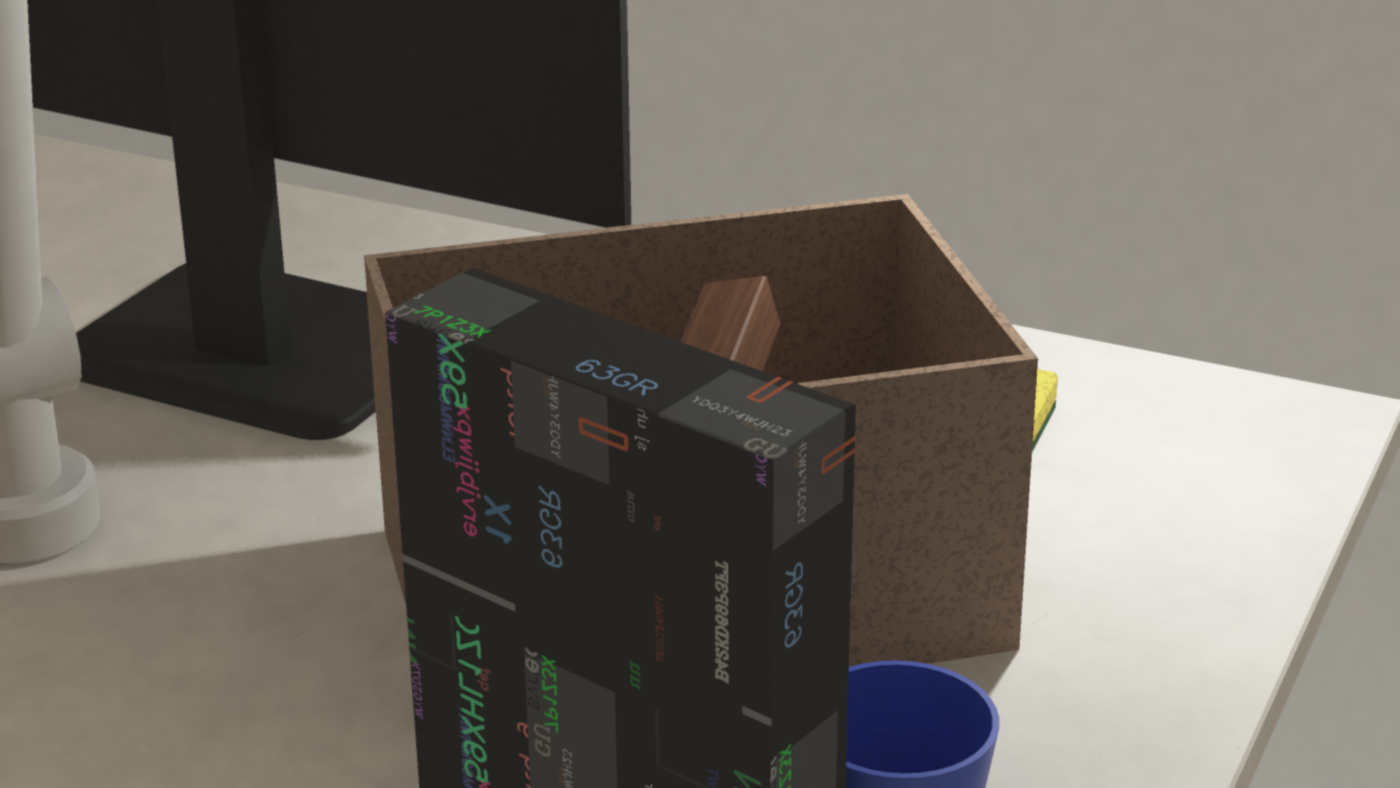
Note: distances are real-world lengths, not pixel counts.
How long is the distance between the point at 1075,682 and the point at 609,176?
0.384m

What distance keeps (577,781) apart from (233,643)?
0.996 feet

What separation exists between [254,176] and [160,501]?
0.673 feet

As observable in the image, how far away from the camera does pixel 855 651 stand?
130.7cm

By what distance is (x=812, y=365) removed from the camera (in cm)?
145.2

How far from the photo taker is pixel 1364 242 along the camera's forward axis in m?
3.745

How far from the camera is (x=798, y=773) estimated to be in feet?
3.434

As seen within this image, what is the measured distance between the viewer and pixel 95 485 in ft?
4.707

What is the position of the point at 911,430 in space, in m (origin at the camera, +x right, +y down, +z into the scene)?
(0.102, 0.018, 1.253)

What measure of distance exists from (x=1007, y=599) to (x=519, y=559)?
336 millimetres

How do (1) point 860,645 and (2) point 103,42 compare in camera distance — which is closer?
(1) point 860,645

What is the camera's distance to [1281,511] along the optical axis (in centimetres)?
145.2

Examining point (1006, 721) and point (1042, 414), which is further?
point (1042, 414)

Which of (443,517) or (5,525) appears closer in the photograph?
(443,517)

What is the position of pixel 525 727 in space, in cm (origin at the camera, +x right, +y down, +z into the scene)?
(-7.5, 14.4, 111.6)

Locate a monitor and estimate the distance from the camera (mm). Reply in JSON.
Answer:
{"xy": [337, 107], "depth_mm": 1510}

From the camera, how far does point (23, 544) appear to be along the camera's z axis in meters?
1.400

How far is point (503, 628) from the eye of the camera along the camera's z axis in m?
1.099
